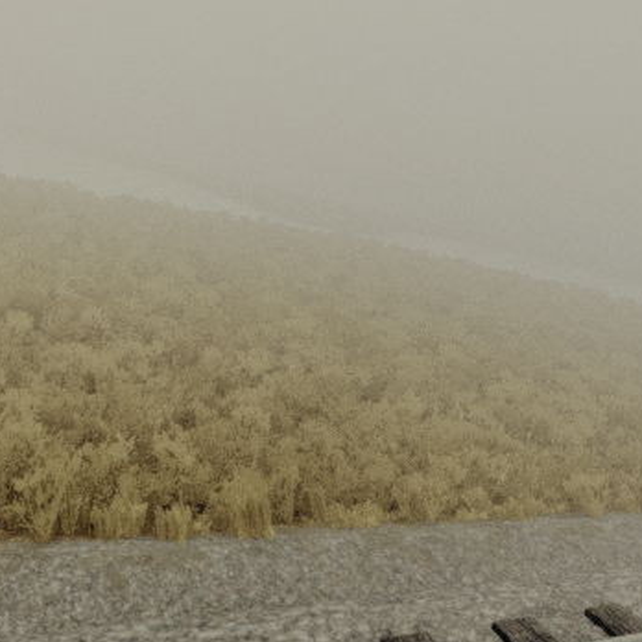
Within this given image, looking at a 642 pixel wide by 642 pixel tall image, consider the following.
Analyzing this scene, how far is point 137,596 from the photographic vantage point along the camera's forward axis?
4444 millimetres

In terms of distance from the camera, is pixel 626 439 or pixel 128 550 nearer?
pixel 128 550

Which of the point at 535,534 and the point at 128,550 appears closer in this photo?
the point at 128,550

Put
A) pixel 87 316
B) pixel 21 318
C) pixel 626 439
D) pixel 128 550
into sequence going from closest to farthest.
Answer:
pixel 128 550 → pixel 21 318 → pixel 87 316 → pixel 626 439

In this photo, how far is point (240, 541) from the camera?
5.47 meters

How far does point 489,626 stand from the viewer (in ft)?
17.2

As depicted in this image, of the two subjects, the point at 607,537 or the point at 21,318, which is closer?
the point at 607,537

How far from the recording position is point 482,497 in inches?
310

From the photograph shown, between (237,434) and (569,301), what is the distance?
24740 mm

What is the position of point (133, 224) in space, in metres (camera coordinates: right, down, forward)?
(-6.91, -3.57, 20.59)

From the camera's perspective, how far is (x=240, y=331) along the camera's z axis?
1218 cm

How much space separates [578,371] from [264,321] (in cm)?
822

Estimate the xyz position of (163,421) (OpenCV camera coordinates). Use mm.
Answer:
(-2036, 1248, 7466)

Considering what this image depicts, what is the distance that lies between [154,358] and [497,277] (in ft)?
80.3

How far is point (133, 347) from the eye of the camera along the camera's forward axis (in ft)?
30.0

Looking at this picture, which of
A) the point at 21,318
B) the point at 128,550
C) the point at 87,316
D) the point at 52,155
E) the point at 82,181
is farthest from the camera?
the point at 52,155

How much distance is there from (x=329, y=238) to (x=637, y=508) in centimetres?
2125

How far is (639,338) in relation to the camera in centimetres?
2343

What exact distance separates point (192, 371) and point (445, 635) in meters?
4.73

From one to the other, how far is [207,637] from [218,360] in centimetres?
629
